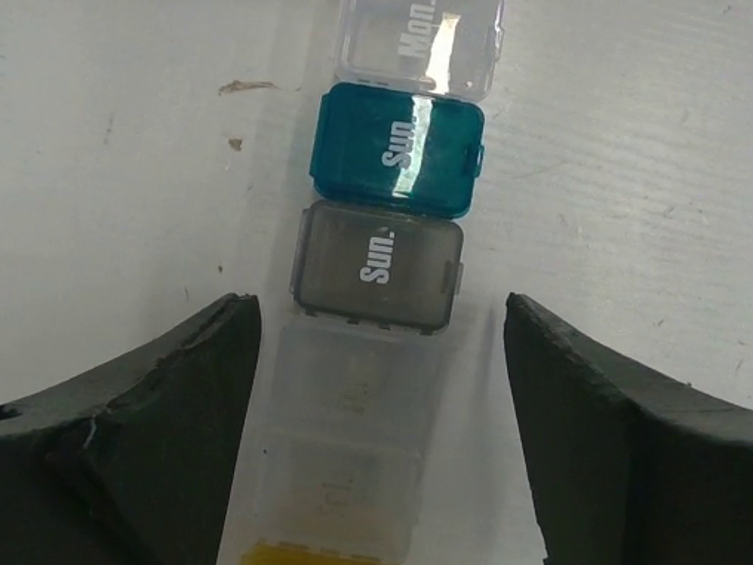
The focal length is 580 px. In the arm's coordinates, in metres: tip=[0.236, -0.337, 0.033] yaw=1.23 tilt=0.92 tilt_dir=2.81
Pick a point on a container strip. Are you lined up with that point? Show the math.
Container strip: pixel (378, 266)
Where the gripper would land, going straight down: (378, 309)
Offset right in the image ≈ 0.000 m
Offset up in the image ≈ 0.012 m
Image right, in the arm's axes = (cos(yaw), sin(yaw)) = (cos(1.23), sin(1.23)) = (0.334, 0.942)
Image up, in the arm's axes = (-sin(yaw), cos(yaw)) = (-0.942, 0.334)
Move = offset right × image right + offset up × image up = 0.000 × (0.334, 0.942) + 0.012 × (-0.942, 0.334) = (-0.011, 0.004) m
Goal = tip + move = (0.236, -0.337) + (-0.011, 0.004) = (0.225, -0.333) m
Length of the move = √((-0.011)² + 0.004²) = 0.012 m
Lined up (within 0.02 m)? 0.012 < 0.02, so yes
